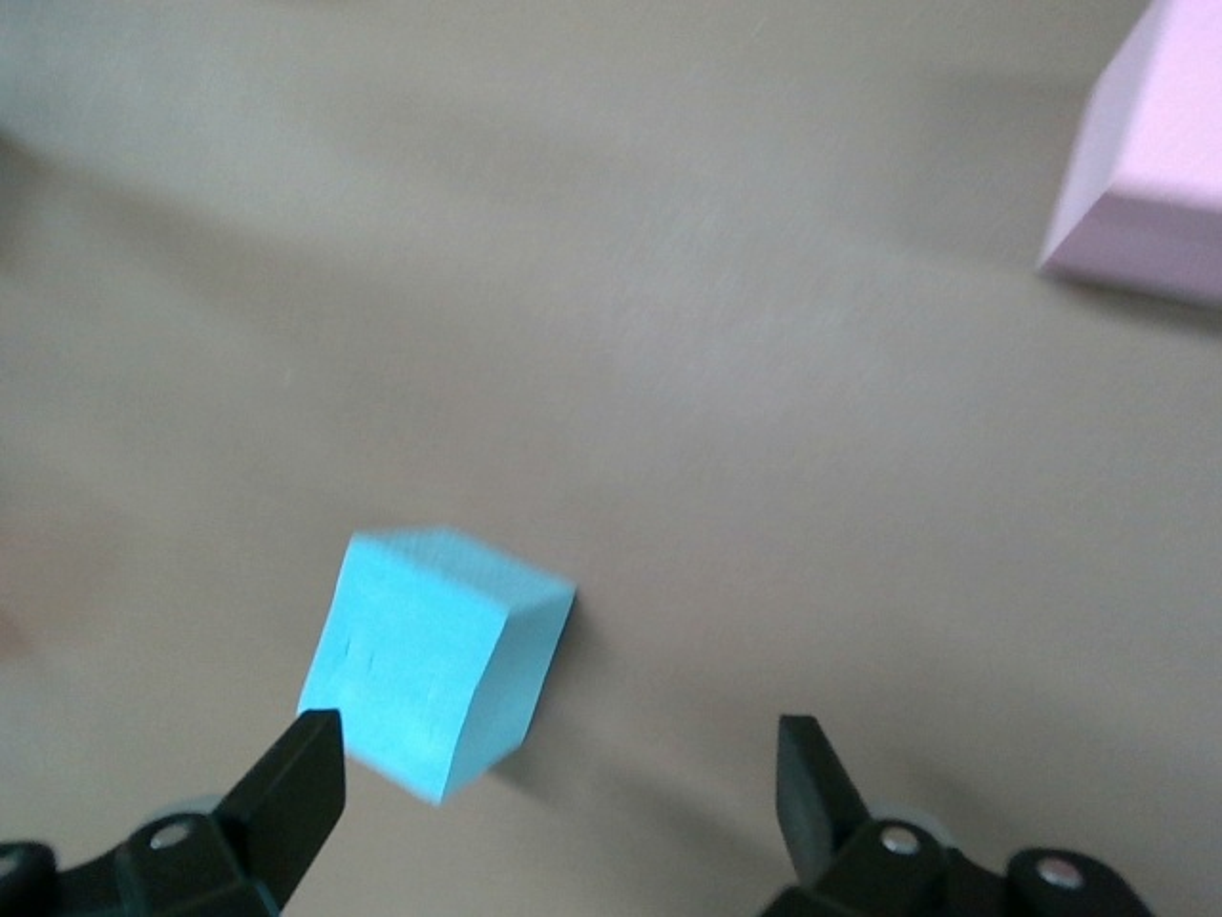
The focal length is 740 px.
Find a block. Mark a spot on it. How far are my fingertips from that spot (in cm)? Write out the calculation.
Where the fingertips would meet: pixel (567, 730), depth ~ 16.4 cm
Block: pixel (443, 629), depth ~ 22.8 cm
Ahead = object depth - fingertip depth = 22.8 - 16.4 = 6.4 cm
Right of the fingertips ~ -4.2 cm
Down from the fingertips ~ -0.8 cm
Distance = sqrt(ahead**2 + right**2 + down**2) = sqrt(6.4**2 + (-4.2)**2 + (-0.8)**2) = 7.7 cm
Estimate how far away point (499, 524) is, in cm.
28.8
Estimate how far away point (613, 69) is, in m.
0.28
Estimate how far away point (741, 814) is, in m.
0.26
